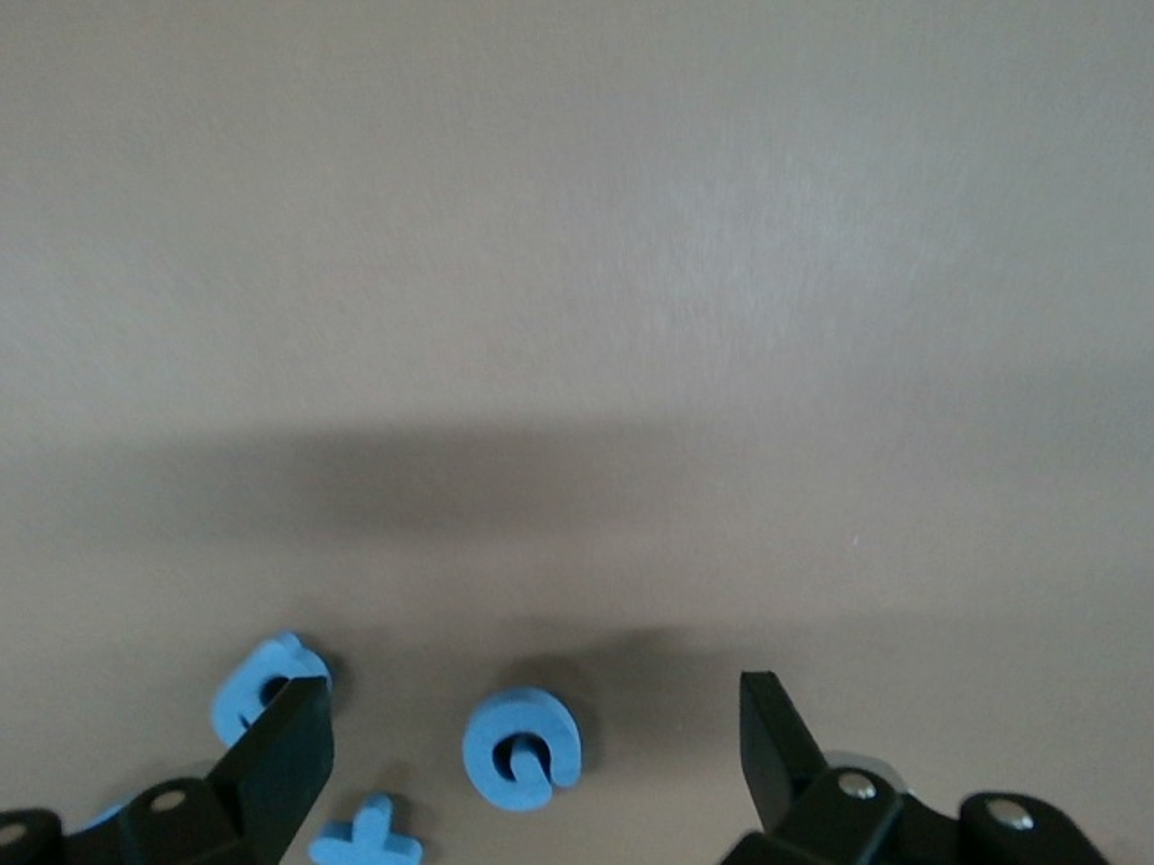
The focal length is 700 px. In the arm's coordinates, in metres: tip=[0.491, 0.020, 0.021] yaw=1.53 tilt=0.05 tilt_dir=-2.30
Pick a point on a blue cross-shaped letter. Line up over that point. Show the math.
Blue cross-shaped letter: pixel (374, 828)
Going straight down, the gripper lands at: (545, 644)
Error right in the image ≈ -0.048 m
Error up in the image ≈ -0.051 m
Image right, in the arm's axes = (cos(yaw), sin(yaw)) = (cos(1.53), sin(1.53)) = (0.041, 0.999)
Image up, in the arm's axes = (-sin(yaw), cos(yaw)) = (-0.999, 0.041)
Move = error right × image right + error up × image up = -0.048 × (0.041, 0.999) + (-0.051) × (-0.999, 0.041) = (0.049, -0.050) m
Goal = tip + move = (0.491, 0.020) + (0.049, -0.050) = (0.540, -0.030) m
Distance to move = √(0.049² + (-0.050)²) = 0.070 m
Lined up to begin with (within 0.02 m)? 0.070 ≥ 0.02, so no
